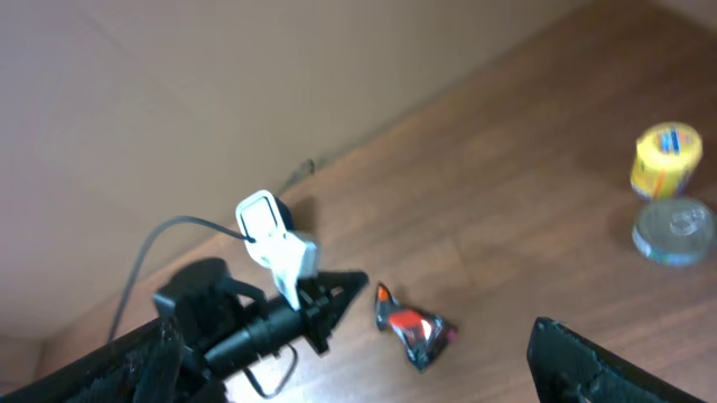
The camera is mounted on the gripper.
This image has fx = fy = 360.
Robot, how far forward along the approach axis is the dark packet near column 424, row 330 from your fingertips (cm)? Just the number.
30.8
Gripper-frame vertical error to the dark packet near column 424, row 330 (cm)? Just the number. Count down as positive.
29.8
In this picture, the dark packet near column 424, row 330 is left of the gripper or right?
right
